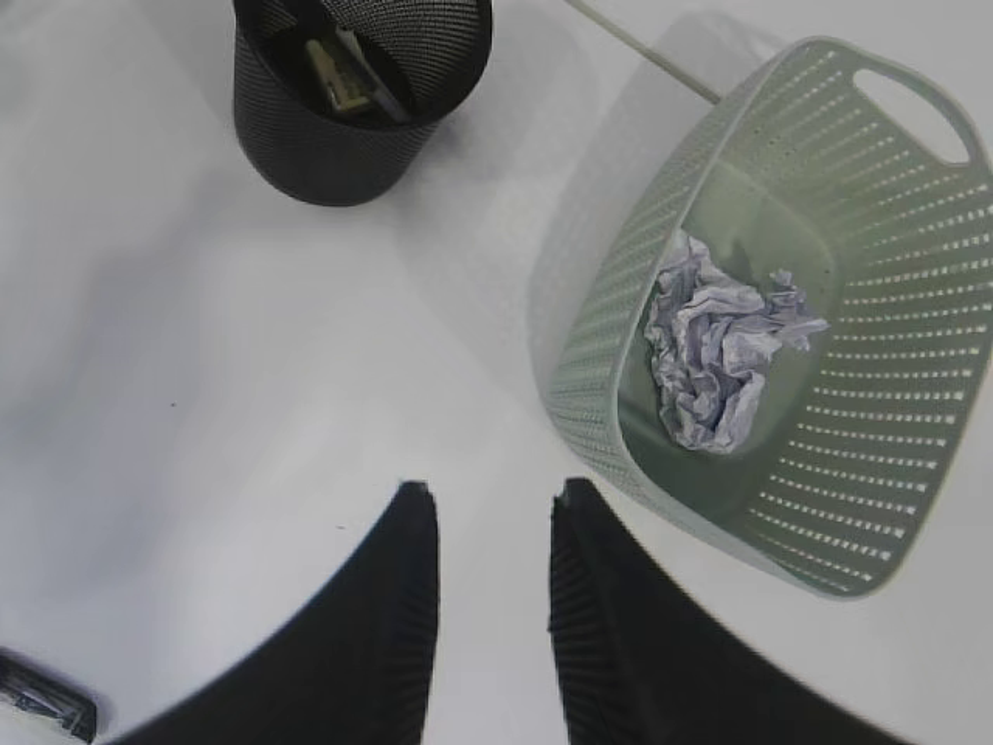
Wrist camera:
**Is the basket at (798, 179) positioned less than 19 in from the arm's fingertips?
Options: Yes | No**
Yes

